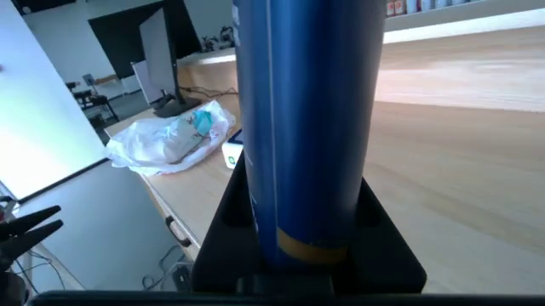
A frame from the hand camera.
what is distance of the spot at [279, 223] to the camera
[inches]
2.5 in
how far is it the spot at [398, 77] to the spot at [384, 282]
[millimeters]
602 mm
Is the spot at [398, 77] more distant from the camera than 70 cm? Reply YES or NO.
NO
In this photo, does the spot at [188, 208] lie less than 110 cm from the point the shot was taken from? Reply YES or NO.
YES
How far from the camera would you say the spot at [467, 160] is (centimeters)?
38.4 cm
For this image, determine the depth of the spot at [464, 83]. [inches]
19.1 in
